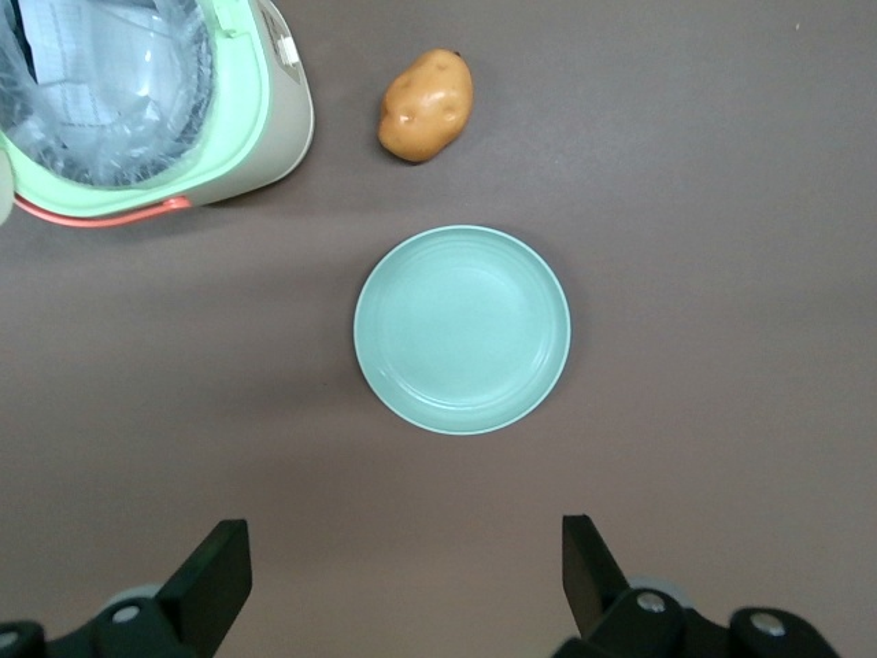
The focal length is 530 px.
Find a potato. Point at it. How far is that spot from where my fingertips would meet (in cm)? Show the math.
Where the fingertips would meet: at (411, 511), depth ≈ 15.5 cm
Potato: at (426, 107), depth ≈ 41.6 cm
Forward = object depth - fingertip depth = 41.6 - 15.5 = 26.1 cm
Right of the fingertips ≈ -0.5 cm
Down from the fingertips ≈ -22.9 cm
Straight-line distance = sqrt(forward^2 + right^2 + down^2) = sqrt(26.1^2 + (-0.5)^2 + (-22.9)^2) = 34.7 cm
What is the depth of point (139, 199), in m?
0.324
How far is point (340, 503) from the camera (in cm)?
55.6
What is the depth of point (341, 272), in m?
0.501
